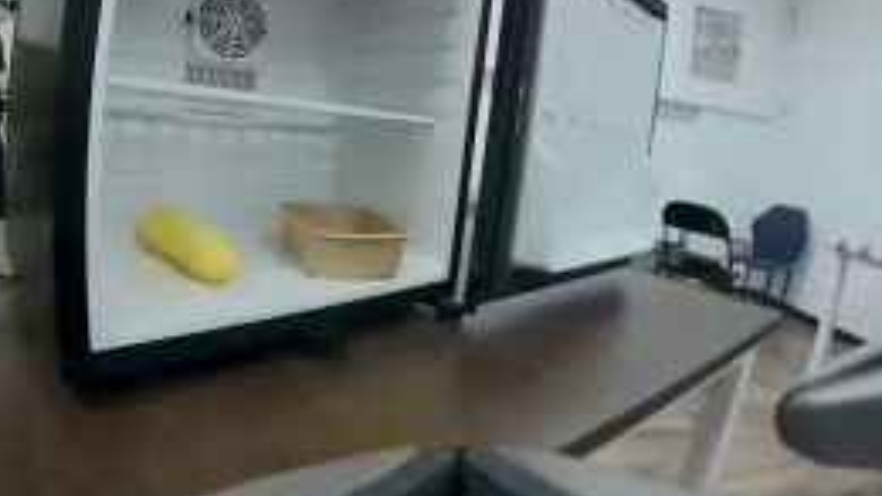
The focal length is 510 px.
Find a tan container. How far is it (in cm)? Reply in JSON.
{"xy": [340, 242], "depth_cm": 48.9}
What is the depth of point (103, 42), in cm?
28.0
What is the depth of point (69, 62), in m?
0.266
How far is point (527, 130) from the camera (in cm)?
57.1
